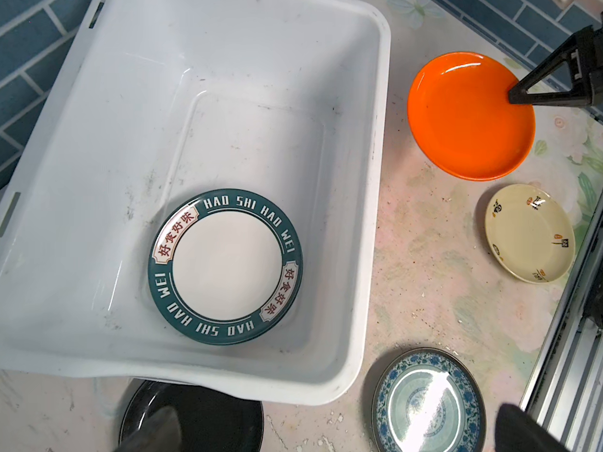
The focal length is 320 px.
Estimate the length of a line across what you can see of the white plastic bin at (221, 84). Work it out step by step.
True size ~ 31.4 cm
Opposite edges: (25, 150), (377, 194)
Apparent size = sqrt((377 - 25)**2 + (194 - 150)**2) = 355 px
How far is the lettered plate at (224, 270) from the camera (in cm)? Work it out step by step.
True size ~ 18.0 cm
Opposite edges: (158, 233), (293, 300)
Apparent size = sqrt((293 - 158)**2 + (300 - 233)**2) = 151 px
Depth = focal length * true size / apparent size = 320 * 18.0 / 151 = 38.1 cm
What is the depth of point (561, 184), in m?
0.550
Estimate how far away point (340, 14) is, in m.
0.391
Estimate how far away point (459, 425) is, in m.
0.413
